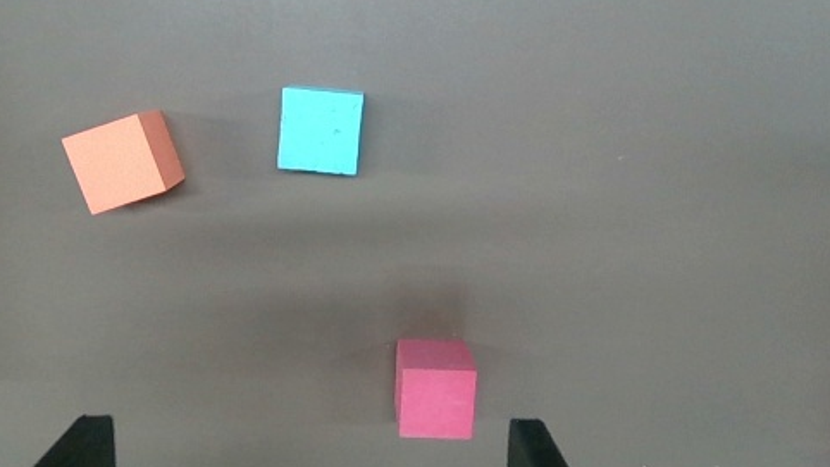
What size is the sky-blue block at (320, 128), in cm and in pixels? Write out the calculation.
Real size ~ 5.8 cm
Endpoints: (317, 171), (324, 90)
Size in the image = sqrt((324 - 317)**2 + (171 - 90)**2) = 81 px
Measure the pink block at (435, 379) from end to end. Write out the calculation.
Real size ~ 7.6 cm
Endpoints: (435, 342), (435, 438)
Size in the image = 438 - 342 = 96 px
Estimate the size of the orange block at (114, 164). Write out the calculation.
Real size ~ 7.4 cm
Endpoints: (77, 177), (172, 145)
Size in the image = sqrt((172 - 77)**2 + (177 - 145)**2) = 100 px
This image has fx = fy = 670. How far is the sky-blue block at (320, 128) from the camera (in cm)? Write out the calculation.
Depth = focal length * real size / size in the image = 670 * 5.8 / 81 = 48.0 cm
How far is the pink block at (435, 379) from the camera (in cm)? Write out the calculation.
Depth = focal length * real size / size in the image = 670 * 7.6 / 96 = 53.0 cm
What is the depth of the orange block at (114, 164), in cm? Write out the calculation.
Depth = focal length * real size / size in the image = 670 * 7.4 / 100 = 49.6 cm
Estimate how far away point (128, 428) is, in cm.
58.7
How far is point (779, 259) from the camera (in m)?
0.569
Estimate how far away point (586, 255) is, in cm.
56.6
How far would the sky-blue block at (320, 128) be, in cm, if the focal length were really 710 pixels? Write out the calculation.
Depth = focal length * real size / size in the image = 710 * 5.8 / 81 = 50.8 cm
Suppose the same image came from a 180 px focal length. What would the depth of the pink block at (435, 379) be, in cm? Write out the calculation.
Depth = focal length * real size / size in the image = 180 * 7.6 / 96 = 14.2 cm
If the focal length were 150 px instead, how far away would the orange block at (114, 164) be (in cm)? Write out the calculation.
Depth = focal length * real size / size in the image = 150 * 7.4 / 100 = 11.1 cm
